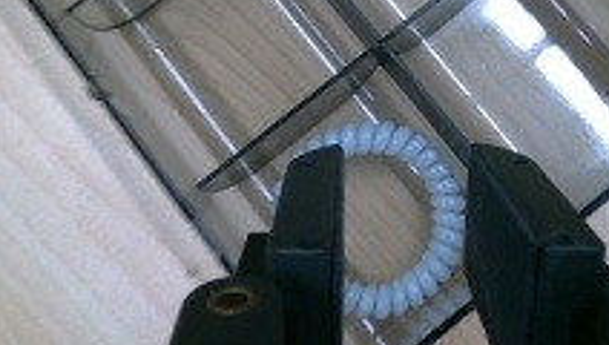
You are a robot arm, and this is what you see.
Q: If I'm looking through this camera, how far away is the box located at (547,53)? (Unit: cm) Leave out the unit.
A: 18
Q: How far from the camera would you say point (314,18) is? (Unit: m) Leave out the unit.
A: 0.19
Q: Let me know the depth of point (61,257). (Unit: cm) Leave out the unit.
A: 19
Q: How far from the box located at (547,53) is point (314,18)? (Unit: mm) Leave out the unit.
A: 69
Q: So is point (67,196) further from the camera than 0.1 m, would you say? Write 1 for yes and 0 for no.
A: 1
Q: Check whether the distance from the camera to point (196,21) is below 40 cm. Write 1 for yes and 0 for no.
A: 1
